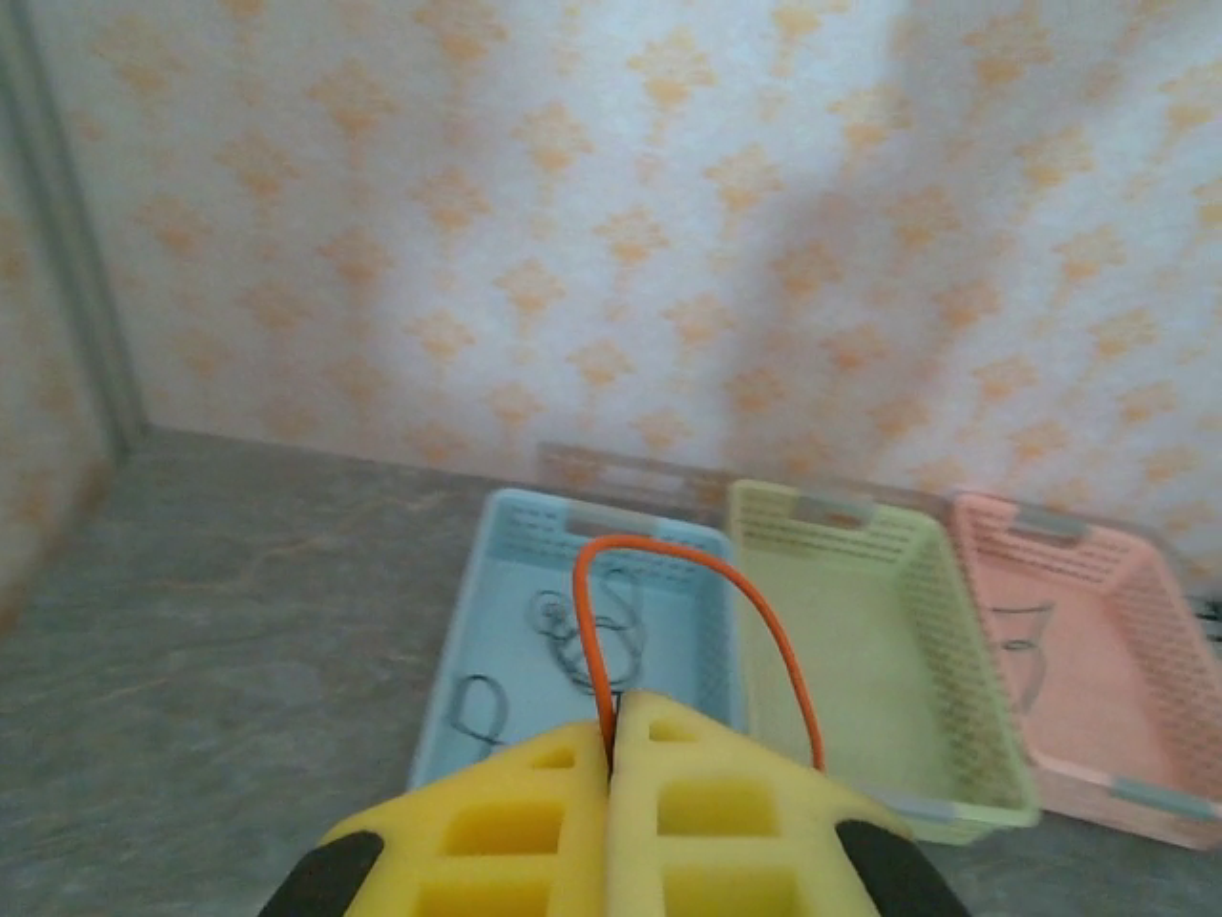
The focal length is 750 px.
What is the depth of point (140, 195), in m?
0.572
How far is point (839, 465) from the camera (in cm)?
74.5
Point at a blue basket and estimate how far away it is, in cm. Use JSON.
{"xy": [510, 682], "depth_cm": 60.0}
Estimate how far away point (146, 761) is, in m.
0.507
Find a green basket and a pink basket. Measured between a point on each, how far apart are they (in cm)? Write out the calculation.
Green basket: at (860, 577), depth ≈ 75.5 cm
Pink basket: at (1110, 667), depth ≈ 73.3 cm
Offset in the image plane ≈ 25.6 cm
Depth offset = 75.5 - 73.3 = 2.2 cm
Total distance = √(offset in the image plane² + depth offset²) = √(25.6² + 2.2²) = 25.7 cm
